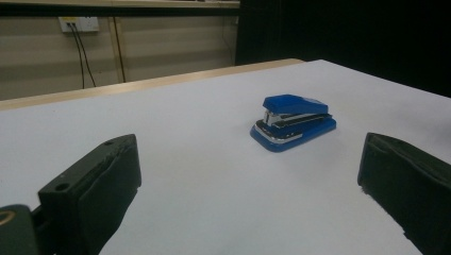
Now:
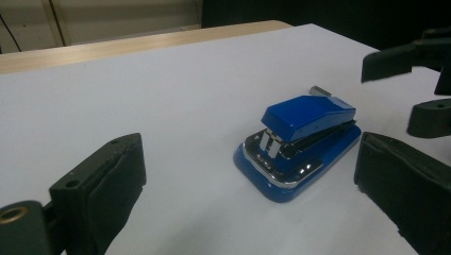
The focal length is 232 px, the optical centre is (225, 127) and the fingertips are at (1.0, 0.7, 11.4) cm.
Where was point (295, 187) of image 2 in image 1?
[283, 143]
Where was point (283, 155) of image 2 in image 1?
[276, 125]
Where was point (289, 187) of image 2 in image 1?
[280, 143]
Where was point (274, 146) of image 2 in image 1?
[269, 119]
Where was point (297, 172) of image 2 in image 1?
[284, 135]
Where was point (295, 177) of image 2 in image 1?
[282, 137]
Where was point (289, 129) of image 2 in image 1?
[275, 106]
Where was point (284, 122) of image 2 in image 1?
[273, 104]
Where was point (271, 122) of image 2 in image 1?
[267, 105]
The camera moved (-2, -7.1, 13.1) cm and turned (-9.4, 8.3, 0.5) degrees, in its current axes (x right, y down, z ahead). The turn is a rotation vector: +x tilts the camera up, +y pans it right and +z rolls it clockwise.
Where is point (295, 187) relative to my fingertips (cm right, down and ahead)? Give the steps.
In image 1: (283, 143)
Lens distortion: small
Without the rotation = (283, 143) rotated by (9.4, -8.3, -0.5) degrees = (248, 105)
Shift in y = 105 - 187 = -82 px
Pixels from centre = 105 - 127 = -22 px
Depth = (focal length * move down - pixels from centre * move ahead) / shift = (232 * (-7.1) - (-22) * 13.1) / (-82) = (-1647.2 - (-288.2)) / (-82) = -1359 / (-82) = 16.6 cm
Right of the camera = (x - centre x) * depth / focal length = (295 - 225) * 16.6 / 232 = 5.0 cm
Down from the camera = (y - centre y) * depth / focal length = (187 - 127) * 16.6 / 232 = 4.3 cm
From the fingertips = (right, down, depth) - fingertips = (5.0, 4.3, 16.6) - (1.0, 0.7, 11.4) = (4.0, 3.6, 5.2) cm
Between the fingers? no
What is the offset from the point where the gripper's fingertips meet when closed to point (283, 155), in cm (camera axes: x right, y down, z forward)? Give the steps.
In image 1: (276, 125)
Lens distortion: small
Without the rotation = (276, 125) rotated by (9.4, -8.3, -0.5) degrees = (242, 87)
Shift in y = 87 - 155 = -68 px
Pixels from centre = 87 - 127 = -40 px
Depth = (focal length * move down - pixels from centre * move ahead) / shift = (232 * (-7.1) - (-40) * 13.1) / (-68) = (-1647.2 - (-524)) / (-68) = -1123.2 / (-68) = 16.5 cm
Right of the camera = (x - centre x) * depth / focal length = (283 - 225) * 16.5 / 232 = 4.1 cm
Down from the camera = (y - centre y) * depth / focal length = (155 - 127) * 16.5 / 232 = 2.0 cm
From the fingertips = (right, down, depth) - fingertips = (4.1, 2.0, 16.5) - (1.0, 0.7, 11.4) = (3.1, 1.3, 5.1) cm
Between the fingers? no
